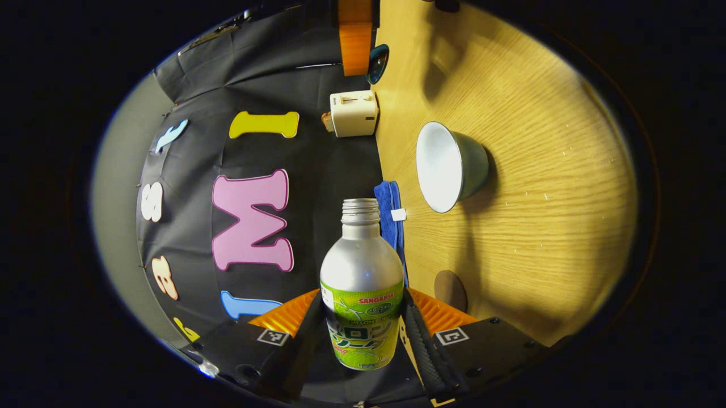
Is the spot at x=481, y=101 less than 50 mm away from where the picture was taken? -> No
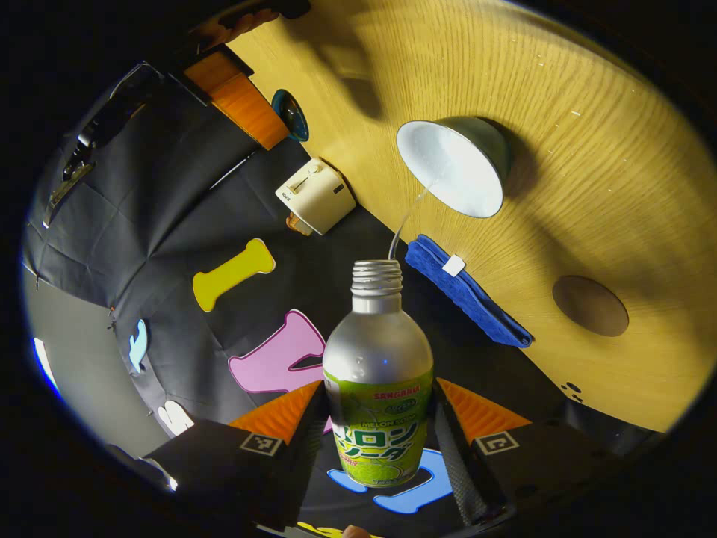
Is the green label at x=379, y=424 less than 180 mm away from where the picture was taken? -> Yes
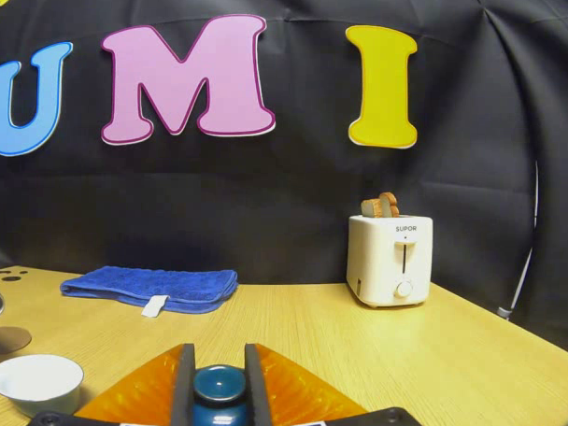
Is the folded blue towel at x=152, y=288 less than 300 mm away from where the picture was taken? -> No
